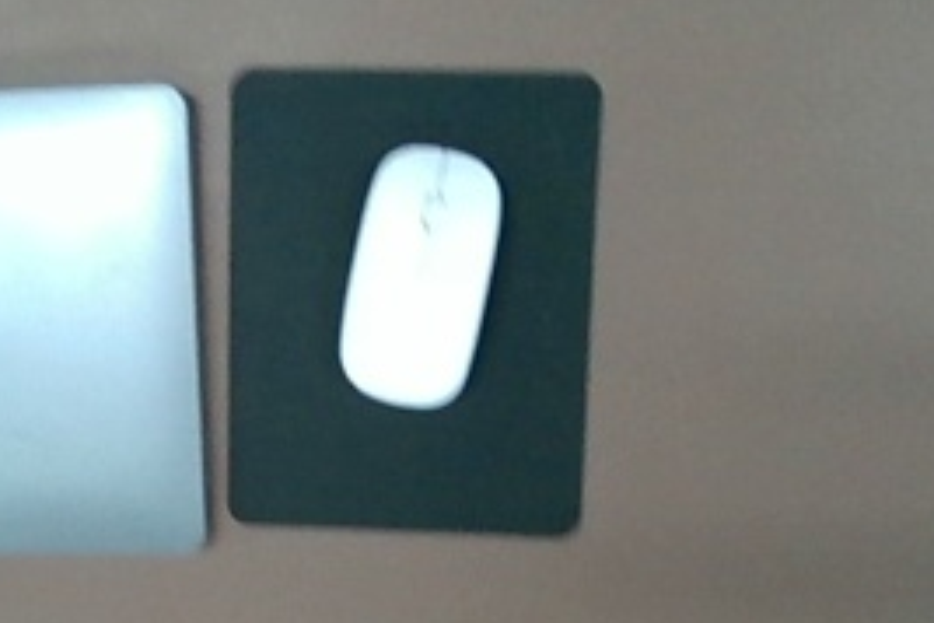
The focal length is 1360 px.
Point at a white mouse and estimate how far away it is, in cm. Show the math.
Location: (421, 264)
Endpoints: (395, 403), (445, 149)
Apparent size = √((445 − 395)² + (403 − 149)²) = 259 px
Physical size ≈ 11.4 cm
Depth = focal length × physical size / apparent size = 1360 × 11.4 / 259 = 59.9 cm
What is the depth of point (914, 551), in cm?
61.5
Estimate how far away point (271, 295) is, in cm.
61.9
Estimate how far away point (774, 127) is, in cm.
59.0
